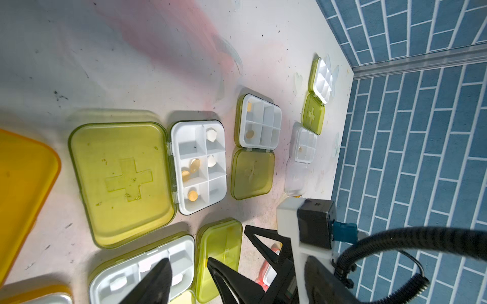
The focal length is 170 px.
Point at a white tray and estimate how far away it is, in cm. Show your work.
Position in the image: (191, 147)
Opposite edges: (196, 121), (201, 209)
Size in pixels = sqrt((201 - 196)**2 + (209 - 121)**2) = 88 px
Actual size ~ 9.3 cm
Depth = focal length * actual size / size in pixels = 170 * 9.3 / 88 = 18.0 cm
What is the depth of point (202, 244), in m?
0.22
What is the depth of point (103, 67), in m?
0.13
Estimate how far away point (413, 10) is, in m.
0.38
